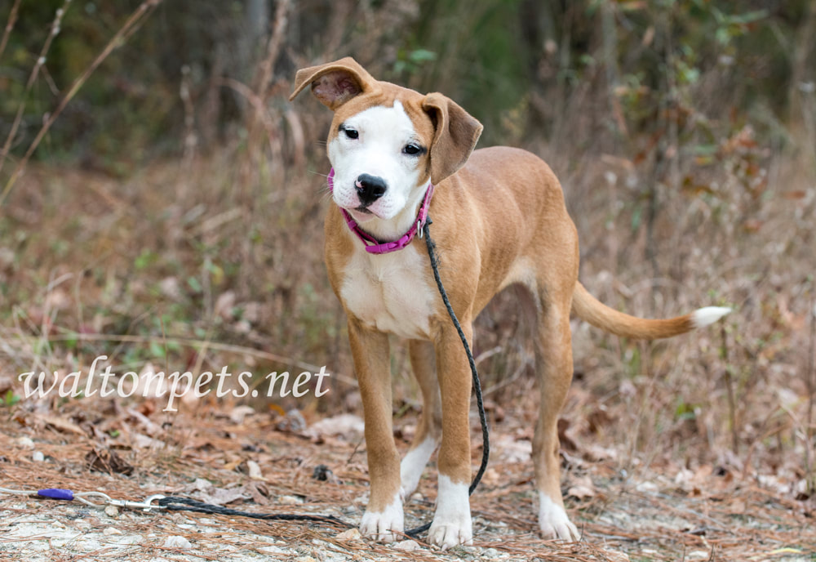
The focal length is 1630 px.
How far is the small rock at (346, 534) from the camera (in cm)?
615.6
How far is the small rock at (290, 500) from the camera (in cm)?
701.2
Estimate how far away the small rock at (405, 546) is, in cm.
621.9
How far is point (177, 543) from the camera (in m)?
5.484
